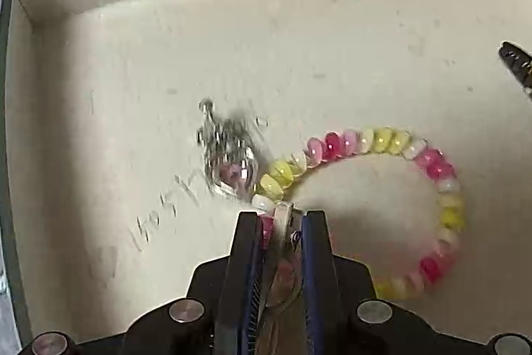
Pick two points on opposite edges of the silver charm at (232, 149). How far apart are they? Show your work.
Real span ≈ 1.7 cm
Endpoints: (203, 156), (252, 145)
Apparent span = √((252 − 203)² + (156 − 145)²) = 50 px
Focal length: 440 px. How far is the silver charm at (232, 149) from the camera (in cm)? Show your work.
Depth = focal length × real span / apparent span = 440 × 1.7 / 50 = 15.0 cm
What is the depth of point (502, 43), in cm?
18.7
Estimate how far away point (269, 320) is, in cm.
12.1
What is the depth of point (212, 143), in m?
0.15
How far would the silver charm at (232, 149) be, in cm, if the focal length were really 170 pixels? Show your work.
Depth = focal length × real span / apparent span = 170 × 1.7 / 50 = 5.8 cm
